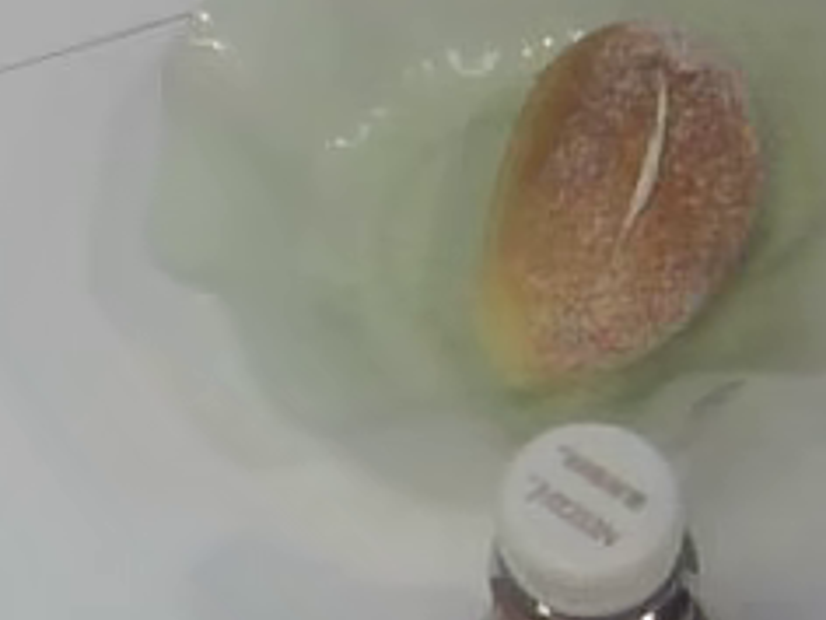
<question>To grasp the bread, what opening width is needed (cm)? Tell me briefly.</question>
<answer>6.7 cm</answer>
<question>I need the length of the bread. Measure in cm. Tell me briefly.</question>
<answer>9.8 cm end to end.</answer>
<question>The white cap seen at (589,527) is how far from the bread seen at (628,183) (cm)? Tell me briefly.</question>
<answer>approx 17.8 cm</answer>
